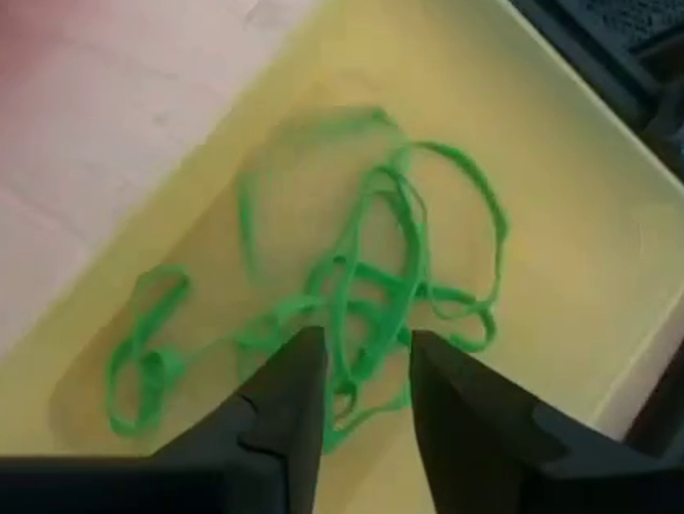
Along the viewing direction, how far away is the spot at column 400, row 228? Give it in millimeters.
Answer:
approx. 203 mm
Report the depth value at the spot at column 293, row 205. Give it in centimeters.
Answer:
approx. 19.2 cm
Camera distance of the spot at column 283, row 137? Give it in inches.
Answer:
approx. 7.5 in
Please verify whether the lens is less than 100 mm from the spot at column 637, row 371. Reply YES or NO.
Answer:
NO
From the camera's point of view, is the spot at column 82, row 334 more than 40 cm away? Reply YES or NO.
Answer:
NO
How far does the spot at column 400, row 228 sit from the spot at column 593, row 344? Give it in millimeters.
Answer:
approx. 97 mm
